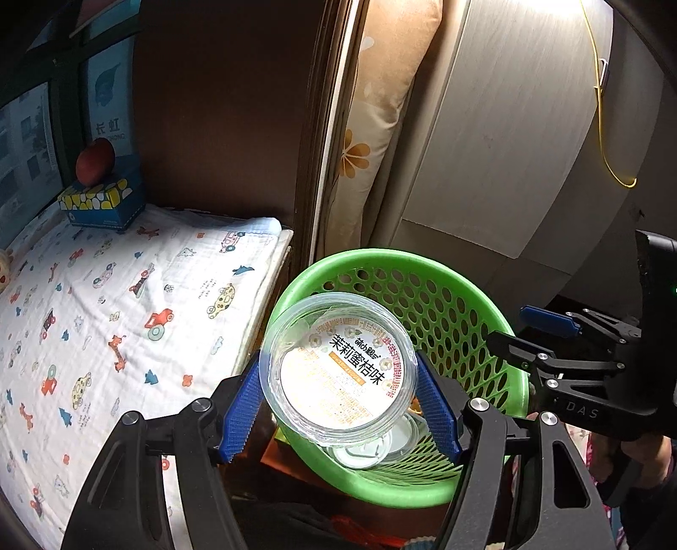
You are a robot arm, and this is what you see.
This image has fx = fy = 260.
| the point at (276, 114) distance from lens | 26.4 centimeters |
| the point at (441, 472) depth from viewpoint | 18.7 centimeters |
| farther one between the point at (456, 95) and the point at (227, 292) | The point at (456, 95) |
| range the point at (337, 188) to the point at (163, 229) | 46.3 centimeters |
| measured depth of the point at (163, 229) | 34.6 centimeters |
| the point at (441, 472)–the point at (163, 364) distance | 29.4 centimeters |
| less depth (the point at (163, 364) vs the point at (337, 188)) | The point at (163, 364) |
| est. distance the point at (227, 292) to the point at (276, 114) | 22.7 centimeters |
